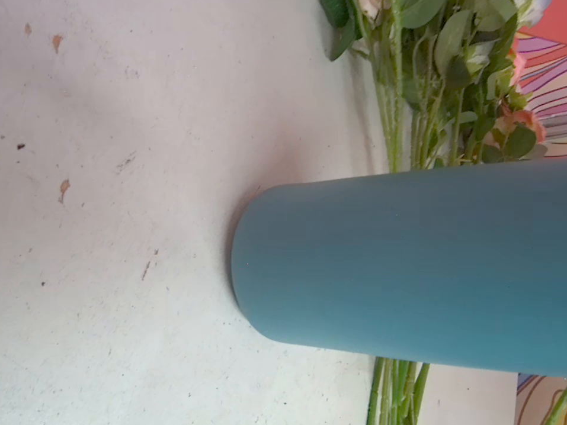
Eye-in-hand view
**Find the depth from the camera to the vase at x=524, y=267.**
15.1 cm

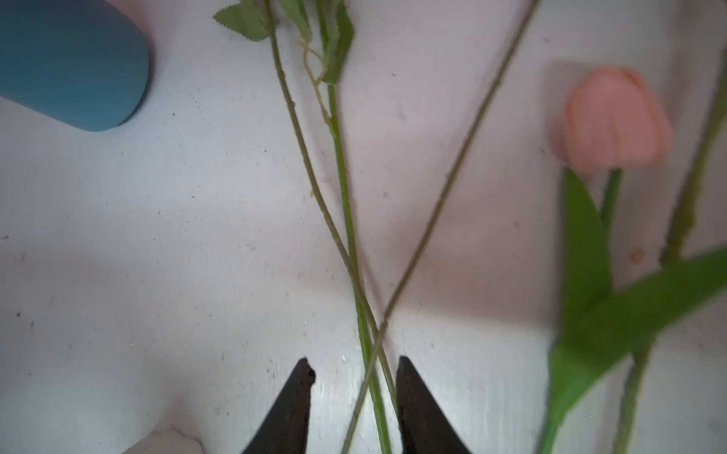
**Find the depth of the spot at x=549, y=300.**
13.9 cm

